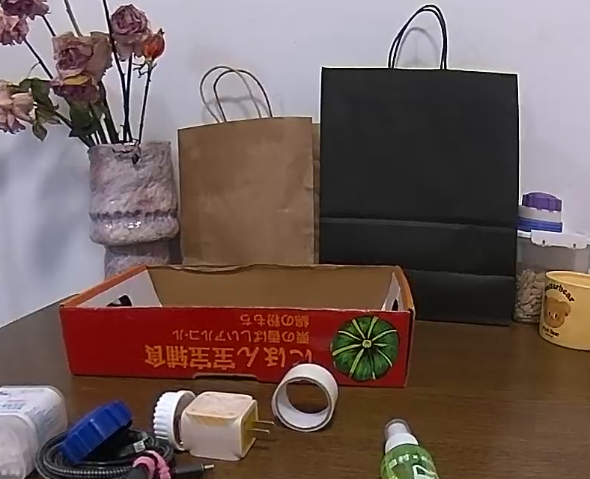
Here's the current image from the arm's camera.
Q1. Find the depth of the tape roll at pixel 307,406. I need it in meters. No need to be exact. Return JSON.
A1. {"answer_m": 0.42}

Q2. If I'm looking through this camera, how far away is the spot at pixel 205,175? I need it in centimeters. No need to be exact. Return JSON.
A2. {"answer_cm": 82}

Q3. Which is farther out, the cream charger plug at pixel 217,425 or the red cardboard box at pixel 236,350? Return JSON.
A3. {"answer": "red cardboard box"}

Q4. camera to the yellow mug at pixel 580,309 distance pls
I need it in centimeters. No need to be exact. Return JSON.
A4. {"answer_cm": 58}

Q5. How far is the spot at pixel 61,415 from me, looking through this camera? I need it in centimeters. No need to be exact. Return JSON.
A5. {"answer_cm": 37}

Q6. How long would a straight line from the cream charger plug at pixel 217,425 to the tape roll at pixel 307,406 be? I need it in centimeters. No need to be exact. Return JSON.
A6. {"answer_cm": 10}

